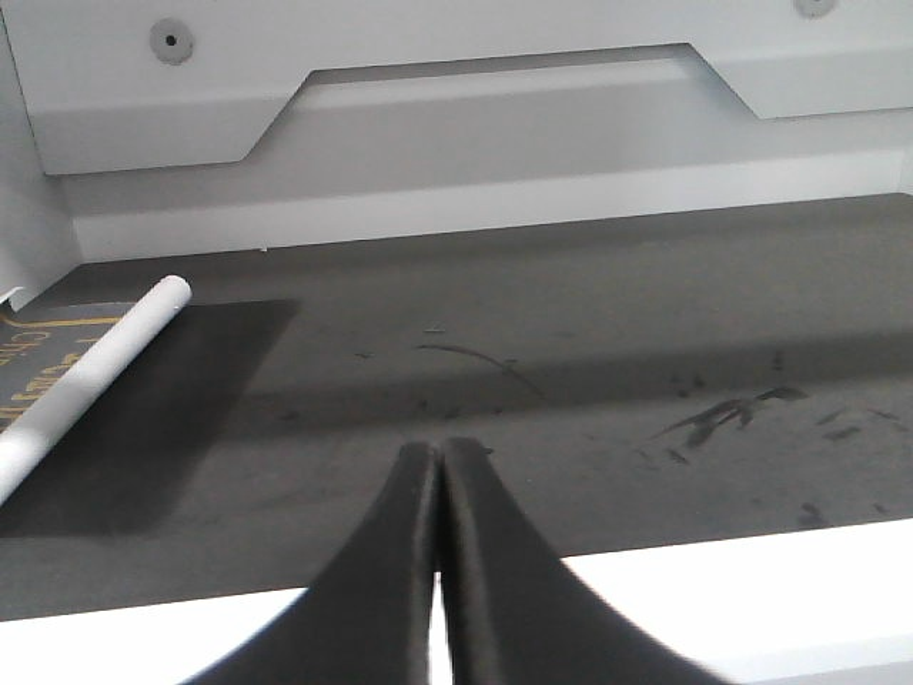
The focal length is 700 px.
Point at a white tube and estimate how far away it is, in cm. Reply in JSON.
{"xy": [36, 431], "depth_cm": 49.4}
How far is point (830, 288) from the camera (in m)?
0.721
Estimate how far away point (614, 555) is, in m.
0.348
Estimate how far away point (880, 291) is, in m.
0.703
